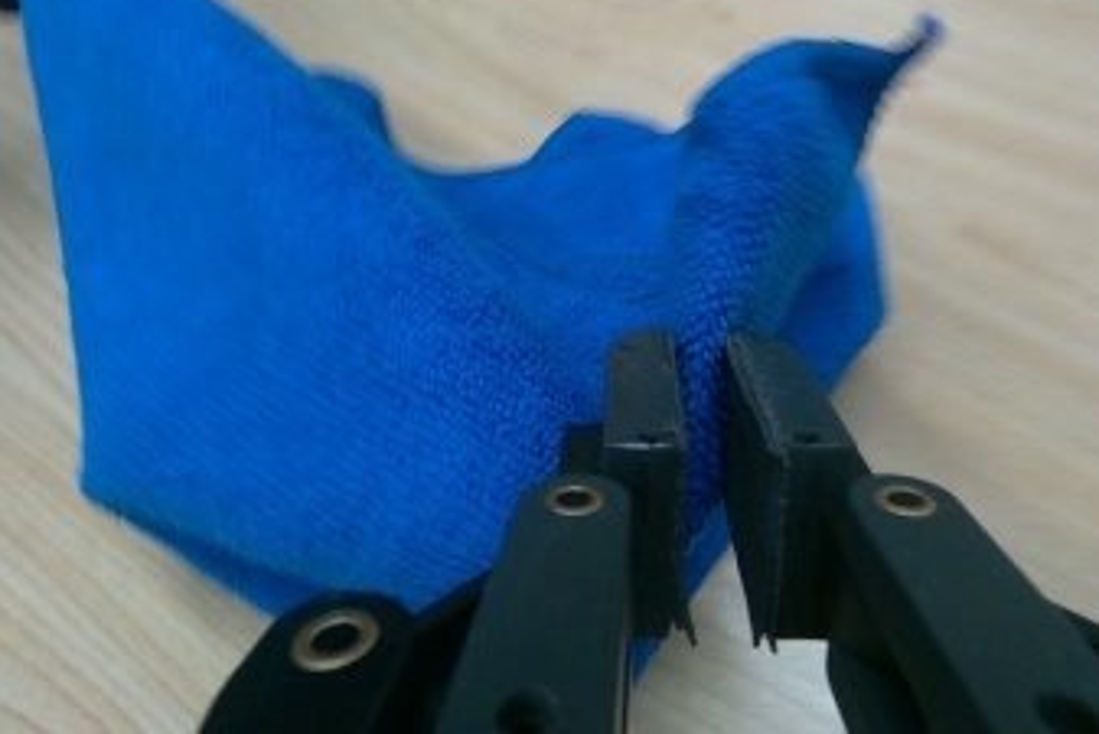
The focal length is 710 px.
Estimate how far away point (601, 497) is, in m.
0.070
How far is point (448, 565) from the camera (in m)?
0.112
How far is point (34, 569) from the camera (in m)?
0.150
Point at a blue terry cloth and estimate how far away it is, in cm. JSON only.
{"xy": [350, 311], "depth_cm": 13.8}
